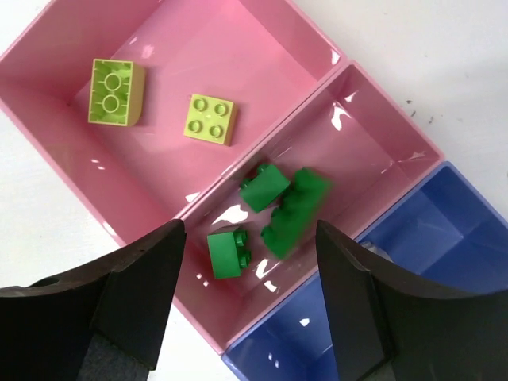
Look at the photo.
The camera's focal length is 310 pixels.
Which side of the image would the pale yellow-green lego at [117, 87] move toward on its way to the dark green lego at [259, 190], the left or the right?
right

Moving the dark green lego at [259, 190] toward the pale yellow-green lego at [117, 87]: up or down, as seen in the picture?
up

